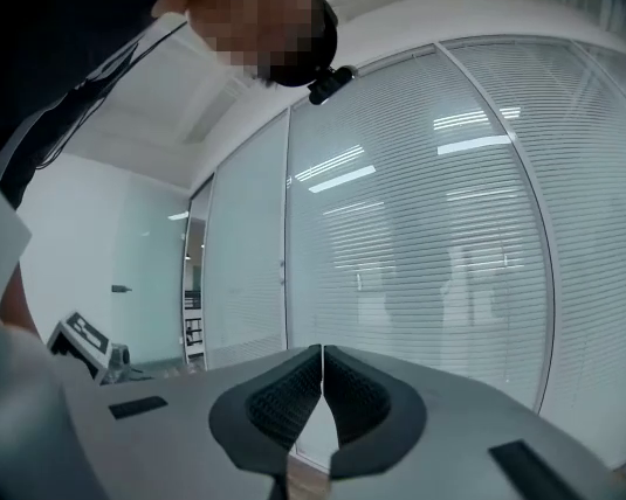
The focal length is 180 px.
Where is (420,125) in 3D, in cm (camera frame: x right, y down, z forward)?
(44.4, -52.7, 58.1)

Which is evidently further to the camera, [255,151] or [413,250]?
[255,151]

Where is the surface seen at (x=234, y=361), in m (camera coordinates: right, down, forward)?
(-0.551, 0.770, 1.050)

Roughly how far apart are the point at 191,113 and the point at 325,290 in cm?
274.9

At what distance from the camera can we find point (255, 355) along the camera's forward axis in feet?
3.06

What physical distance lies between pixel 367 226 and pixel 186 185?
109.08 inches

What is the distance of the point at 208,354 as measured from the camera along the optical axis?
4.221 ft

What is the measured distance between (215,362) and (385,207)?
1.64 metres

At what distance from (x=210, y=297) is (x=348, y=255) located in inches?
49.12

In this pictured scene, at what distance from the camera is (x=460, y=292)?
1.477 ft

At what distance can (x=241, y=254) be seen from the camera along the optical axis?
1.13 metres

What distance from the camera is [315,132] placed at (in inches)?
36.29

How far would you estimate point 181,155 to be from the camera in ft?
7.04

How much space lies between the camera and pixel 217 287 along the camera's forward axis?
50.52 inches

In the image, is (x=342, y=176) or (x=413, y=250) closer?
(x=413, y=250)

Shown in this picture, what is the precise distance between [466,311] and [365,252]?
1.331 feet

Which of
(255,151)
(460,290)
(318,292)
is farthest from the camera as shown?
(255,151)

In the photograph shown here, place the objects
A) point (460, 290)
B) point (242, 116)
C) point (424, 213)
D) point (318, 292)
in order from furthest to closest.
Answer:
point (242, 116) → point (318, 292) → point (424, 213) → point (460, 290)

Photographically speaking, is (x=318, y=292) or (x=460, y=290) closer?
(x=460, y=290)

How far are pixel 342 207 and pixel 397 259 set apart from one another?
323mm

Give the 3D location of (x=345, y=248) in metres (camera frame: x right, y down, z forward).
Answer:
(0.134, -0.007, 0.712)

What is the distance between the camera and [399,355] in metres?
0.53

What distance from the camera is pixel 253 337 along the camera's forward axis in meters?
0.96
